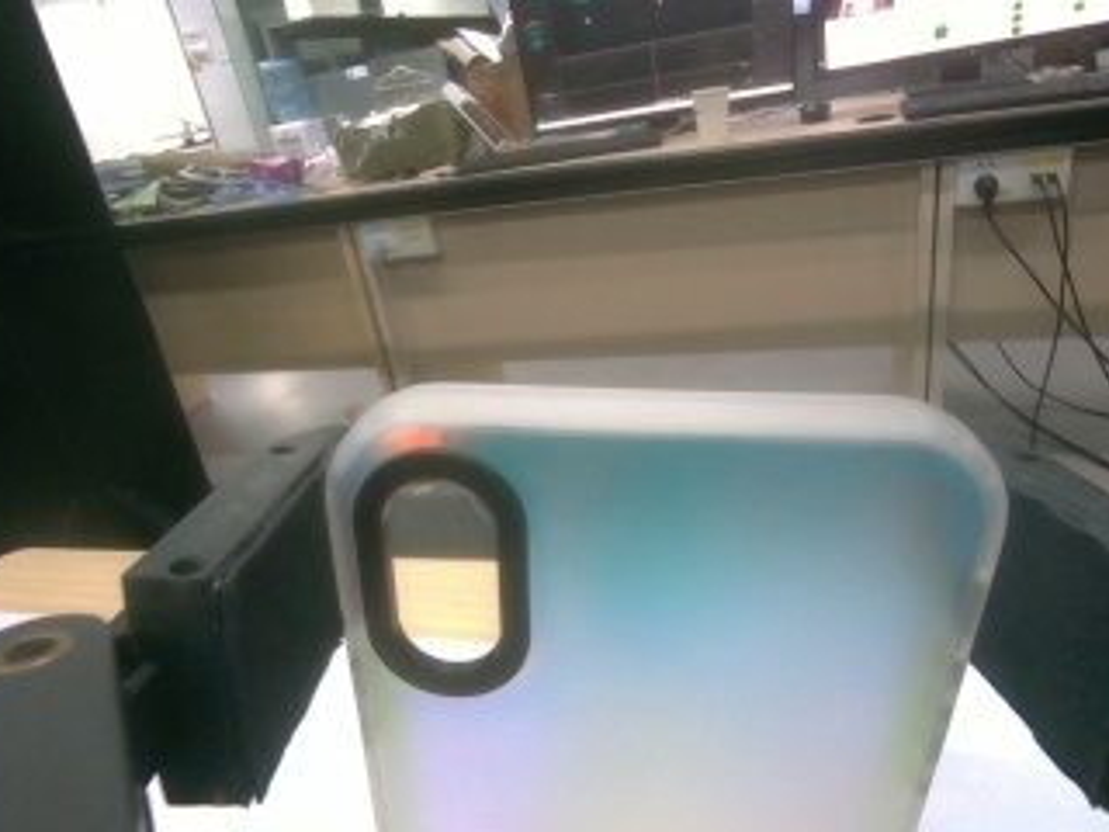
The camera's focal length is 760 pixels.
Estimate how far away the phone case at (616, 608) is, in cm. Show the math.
Actual span ~ 7.0 cm
Edges: (341, 608), (982, 608)
Apparent span = 982 - 341 = 641 px
Distance from the camera = focal length * actual span / apparent span = 760 * 7.0 / 641 = 8.3 cm
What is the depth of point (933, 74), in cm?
162.0
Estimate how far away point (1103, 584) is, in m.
0.076
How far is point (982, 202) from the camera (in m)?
1.328
